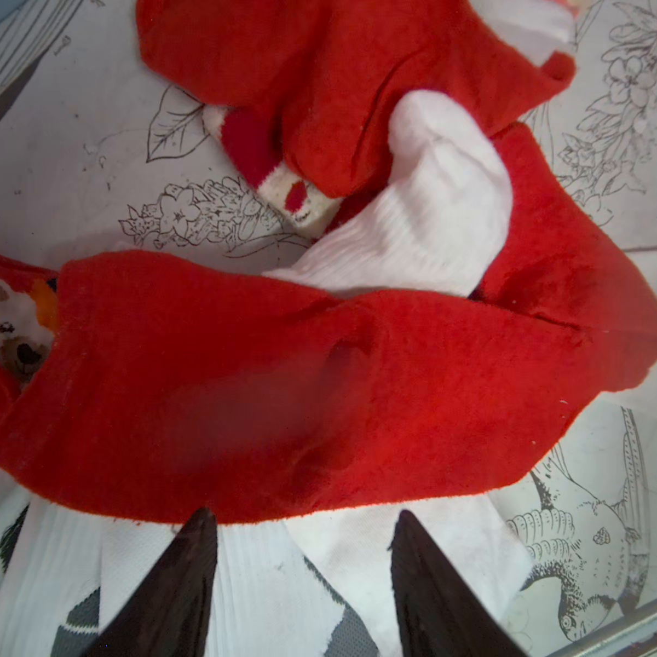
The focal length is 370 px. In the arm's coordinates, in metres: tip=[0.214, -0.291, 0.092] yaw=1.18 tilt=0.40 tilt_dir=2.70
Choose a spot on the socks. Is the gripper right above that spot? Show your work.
Socks: pixel (309, 369)
Where the gripper would land: (303, 478)
Error right in the image ≈ 0.001 m
Error up in the image ≈ 0.034 m
Image right, in the arm's axes = (cos(yaw), sin(yaw)) = (cos(1.18), sin(1.18)) = (0.381, 0.925)
Image up, in the arm's axes = (-sin(yaw), cos(yaw)) = (-0.925, 0.381)
Move = error right * image right + error up * image up = 0.001 * (0.381, 0.925) + 0.034 * (-0.925, 0.381) = (-0.031, 0.014) m
Goal = tip + move = (0.214, -0.291) + (-0.031, 0.014) = (0.183, -0.277) m
Distance to move = sqrt((-0.031)^2 + 0.014^2) = 0.034 m
Lined up (within 0.02 m)? 0.034 >= 0.02, so no
